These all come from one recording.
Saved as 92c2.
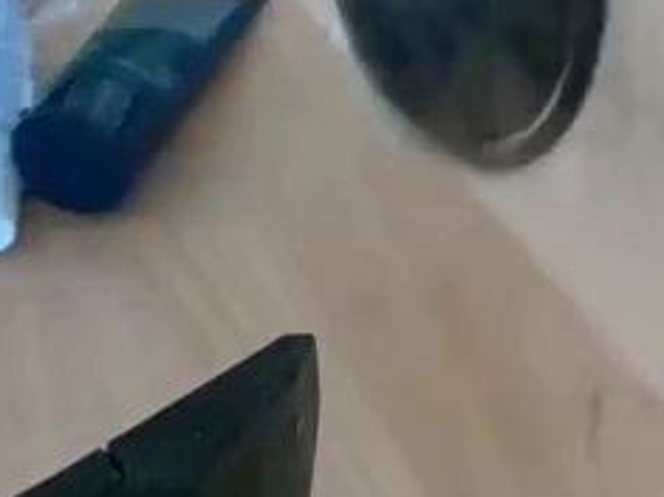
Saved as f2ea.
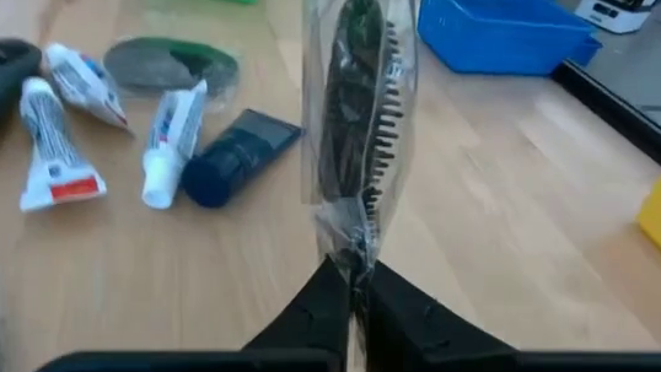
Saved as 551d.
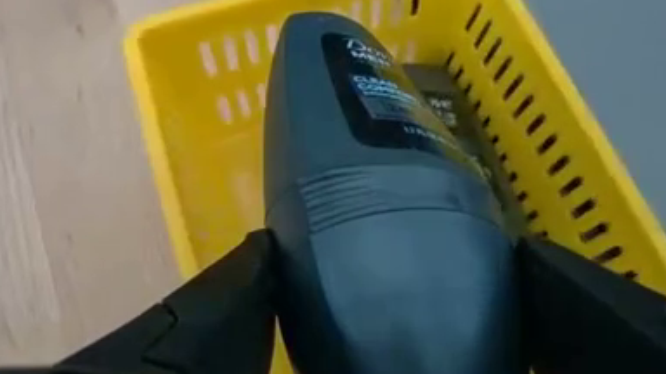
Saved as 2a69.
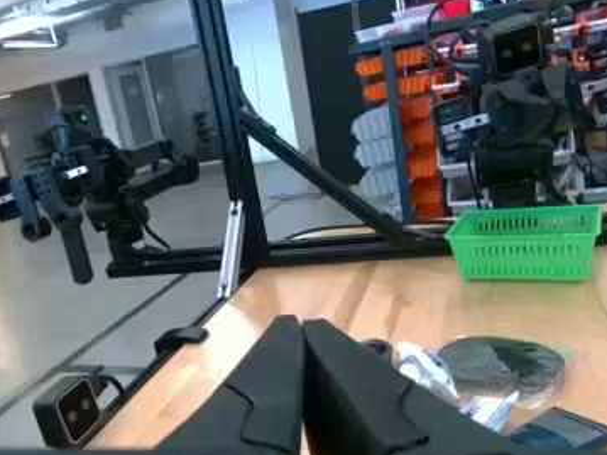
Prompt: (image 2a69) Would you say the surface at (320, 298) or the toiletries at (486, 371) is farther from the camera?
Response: surface at (320, 298)

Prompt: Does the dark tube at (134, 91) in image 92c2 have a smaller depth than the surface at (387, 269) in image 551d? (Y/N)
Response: N

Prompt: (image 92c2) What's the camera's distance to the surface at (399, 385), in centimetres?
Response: 18.0

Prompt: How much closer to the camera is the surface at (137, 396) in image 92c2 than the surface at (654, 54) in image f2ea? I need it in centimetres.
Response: 309.0

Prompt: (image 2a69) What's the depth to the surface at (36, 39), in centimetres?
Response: 428.6

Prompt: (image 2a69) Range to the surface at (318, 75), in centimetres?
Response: 387.6

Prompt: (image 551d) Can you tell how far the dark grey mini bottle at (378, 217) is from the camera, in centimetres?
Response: 9.1

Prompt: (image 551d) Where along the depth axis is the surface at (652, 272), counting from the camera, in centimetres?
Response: 12.8

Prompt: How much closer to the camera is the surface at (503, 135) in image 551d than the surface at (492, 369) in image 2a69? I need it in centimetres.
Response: 28.6

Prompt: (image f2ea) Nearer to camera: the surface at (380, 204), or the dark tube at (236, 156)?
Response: surface at (380, 204)

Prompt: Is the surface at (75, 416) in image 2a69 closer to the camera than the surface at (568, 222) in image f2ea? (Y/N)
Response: N

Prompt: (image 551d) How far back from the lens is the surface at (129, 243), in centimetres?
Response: 18.8

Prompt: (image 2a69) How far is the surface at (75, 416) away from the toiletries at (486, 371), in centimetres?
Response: 33.7

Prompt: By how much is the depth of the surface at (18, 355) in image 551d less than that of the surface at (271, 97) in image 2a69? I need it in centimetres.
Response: 414.5

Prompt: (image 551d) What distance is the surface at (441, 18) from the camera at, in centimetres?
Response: 17.6

